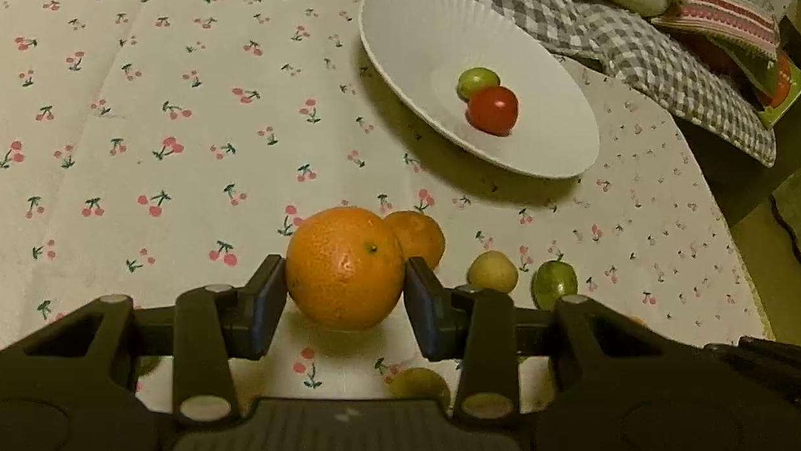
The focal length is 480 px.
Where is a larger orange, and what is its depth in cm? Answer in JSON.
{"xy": [343, 266], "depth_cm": 13.9}
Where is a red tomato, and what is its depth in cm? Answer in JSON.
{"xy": [493, 106], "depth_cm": 33.5}
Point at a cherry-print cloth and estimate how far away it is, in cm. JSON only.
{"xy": [82, 118], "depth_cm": 23.6}
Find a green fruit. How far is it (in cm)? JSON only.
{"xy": [475, 80], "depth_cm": 35.6}
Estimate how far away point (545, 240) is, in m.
0.302
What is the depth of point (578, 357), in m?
0.071
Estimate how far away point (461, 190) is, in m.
0.306
